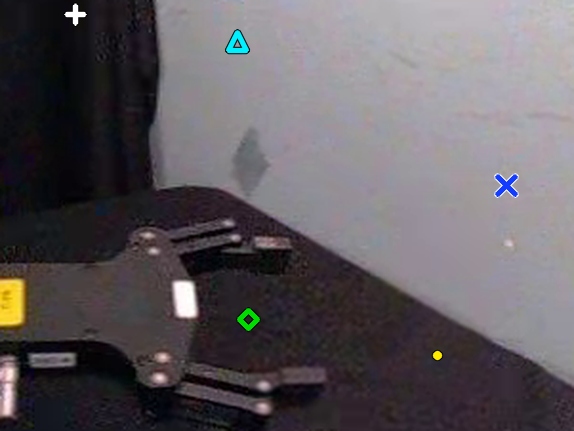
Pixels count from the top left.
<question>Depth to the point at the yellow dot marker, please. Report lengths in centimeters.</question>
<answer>The depth is 53.1 centimeters.</answer>
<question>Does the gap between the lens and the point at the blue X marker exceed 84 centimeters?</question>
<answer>No</answer>
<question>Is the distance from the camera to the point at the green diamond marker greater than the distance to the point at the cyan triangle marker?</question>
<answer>No</answer>
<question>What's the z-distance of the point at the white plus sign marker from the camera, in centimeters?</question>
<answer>Somewhere near 88.5 centimeters.</answer>
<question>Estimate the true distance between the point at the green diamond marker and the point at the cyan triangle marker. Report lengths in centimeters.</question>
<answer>About 32.4 centimeters, straight-line.</answer>
